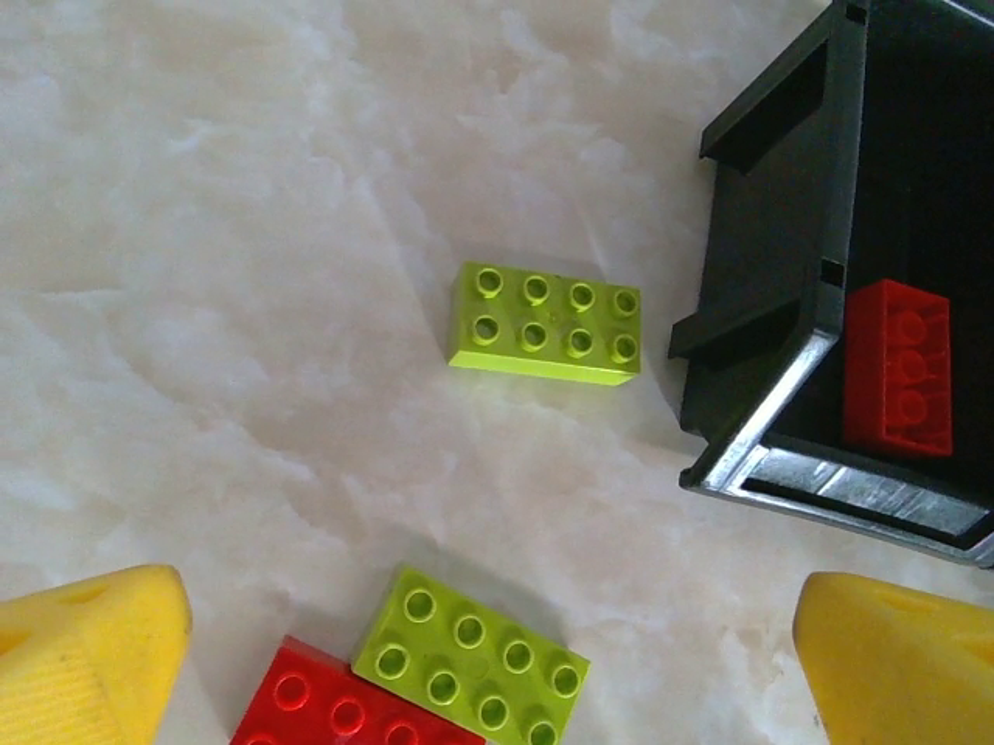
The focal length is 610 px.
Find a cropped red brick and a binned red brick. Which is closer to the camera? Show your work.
Cropped red brick: at (334, 713), depth ≈ 16.0 cm
Binned red brick: at (900, 368), depth ≈ 22.9 cm
Compare the depths: 16.0 < 22.9
Closer to the camera: cropped red brick
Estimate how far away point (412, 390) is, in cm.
20.6
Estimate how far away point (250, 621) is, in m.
0.179
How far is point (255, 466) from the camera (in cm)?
18.9
